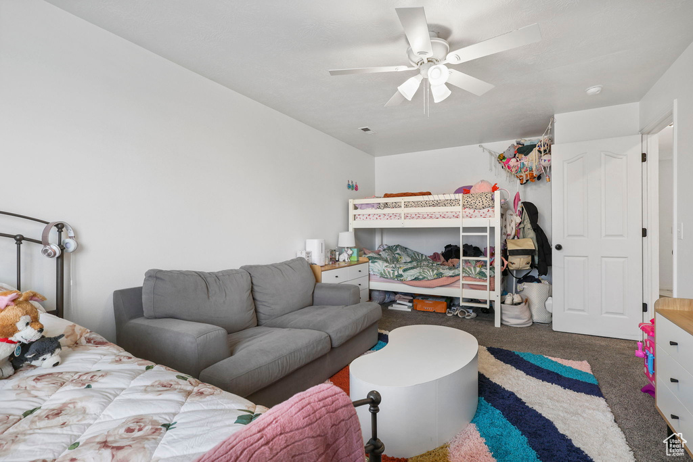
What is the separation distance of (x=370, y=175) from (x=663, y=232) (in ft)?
15.6

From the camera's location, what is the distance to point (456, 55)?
196 centimetres

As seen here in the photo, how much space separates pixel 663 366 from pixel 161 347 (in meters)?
2.75

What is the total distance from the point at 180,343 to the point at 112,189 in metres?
1.15

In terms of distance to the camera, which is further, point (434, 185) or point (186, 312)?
point (434, 185)

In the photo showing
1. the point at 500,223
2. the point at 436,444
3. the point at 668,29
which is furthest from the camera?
the point at 500,223

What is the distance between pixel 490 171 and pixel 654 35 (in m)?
2.79

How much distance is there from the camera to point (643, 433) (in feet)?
5.90

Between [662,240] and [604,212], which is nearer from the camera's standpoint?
[604,212]

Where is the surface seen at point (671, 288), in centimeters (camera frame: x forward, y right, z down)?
(562, 547, 97)

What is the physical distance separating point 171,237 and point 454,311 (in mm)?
3462

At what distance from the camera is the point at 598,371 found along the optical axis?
2588 millimetres

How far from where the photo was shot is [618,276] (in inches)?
131

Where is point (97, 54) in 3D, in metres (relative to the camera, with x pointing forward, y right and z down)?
(2.10, -1.57, -1.11)

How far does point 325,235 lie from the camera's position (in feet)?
14.5

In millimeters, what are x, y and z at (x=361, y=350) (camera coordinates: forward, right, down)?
(2918, 127, 1041)

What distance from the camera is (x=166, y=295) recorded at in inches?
84.6

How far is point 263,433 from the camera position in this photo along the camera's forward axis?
2.24 ft

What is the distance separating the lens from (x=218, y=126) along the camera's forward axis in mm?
2904

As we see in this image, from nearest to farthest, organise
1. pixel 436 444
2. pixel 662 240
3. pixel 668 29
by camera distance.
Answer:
pixel 436 444 < pixel 668 29 < pixel 662 240

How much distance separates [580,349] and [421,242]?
2.73 m

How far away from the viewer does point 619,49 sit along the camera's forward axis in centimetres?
234
